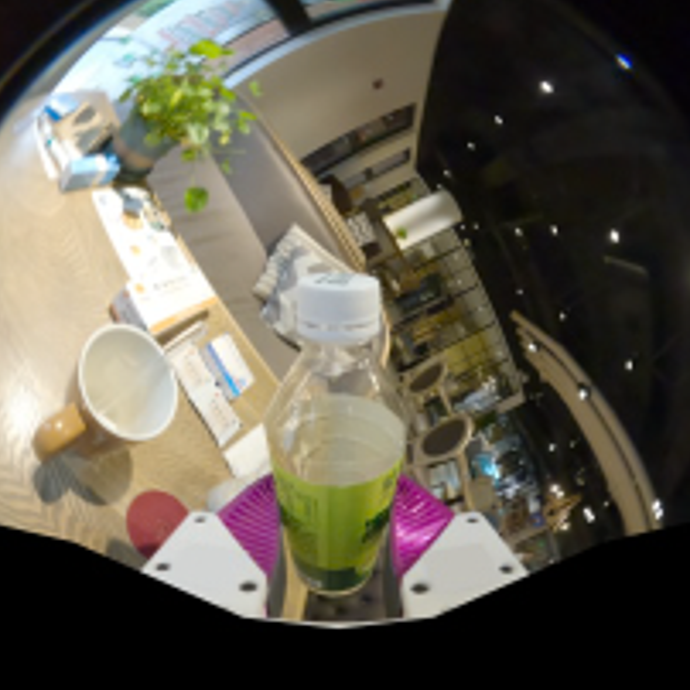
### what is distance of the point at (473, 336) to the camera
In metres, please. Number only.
5.9

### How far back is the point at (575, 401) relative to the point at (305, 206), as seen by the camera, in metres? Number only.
2.0

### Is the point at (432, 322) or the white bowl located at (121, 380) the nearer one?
white bowl located at (121, 380)

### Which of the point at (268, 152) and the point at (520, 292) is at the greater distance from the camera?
point at (520, 292)

